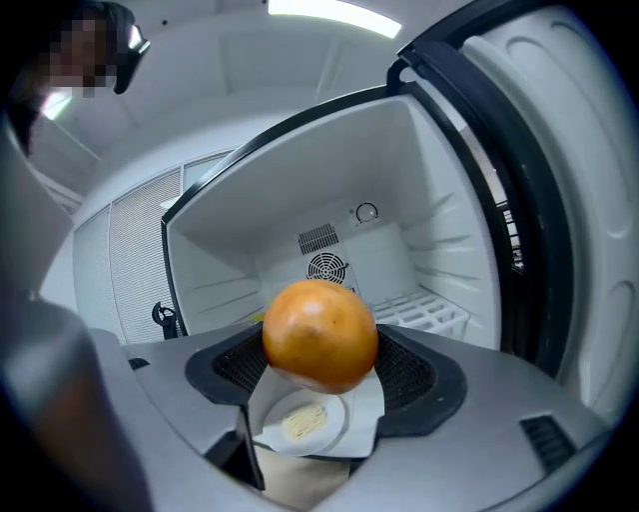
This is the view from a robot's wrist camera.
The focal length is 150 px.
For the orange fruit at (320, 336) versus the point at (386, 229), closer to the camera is the orange fruit at (320, 336).
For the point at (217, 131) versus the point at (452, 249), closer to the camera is the point at (452, 249).
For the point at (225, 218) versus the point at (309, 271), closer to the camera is the point at (225, 218).
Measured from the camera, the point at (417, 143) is 11.4 cm away.
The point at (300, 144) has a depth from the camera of 13.5 cm.
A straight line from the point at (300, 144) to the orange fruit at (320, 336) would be 16.5 cm long.
